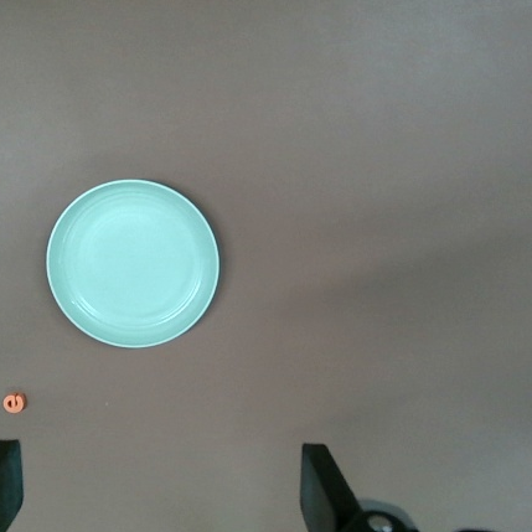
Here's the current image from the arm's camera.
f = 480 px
Fingertips to the pale mint-green plate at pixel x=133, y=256, what's the distance in millimeters?
Answer: 421
